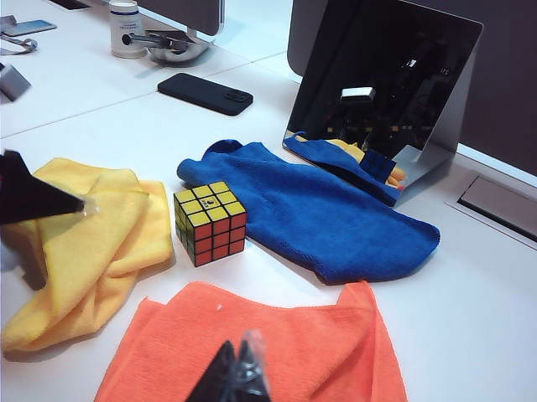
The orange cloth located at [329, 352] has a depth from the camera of 292 mm.
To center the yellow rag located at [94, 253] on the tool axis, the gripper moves 155 mm left and 137 mm down.
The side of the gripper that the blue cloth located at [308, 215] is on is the right.
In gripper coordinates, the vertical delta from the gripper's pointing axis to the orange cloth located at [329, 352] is 170 mm down.
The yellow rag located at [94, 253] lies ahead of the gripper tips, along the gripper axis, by 200 mm.
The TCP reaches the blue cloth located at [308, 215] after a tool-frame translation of 45 mm right, 177 mm down and 323 mm forward.
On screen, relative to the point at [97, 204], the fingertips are lower.
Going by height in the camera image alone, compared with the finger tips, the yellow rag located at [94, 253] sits higher.
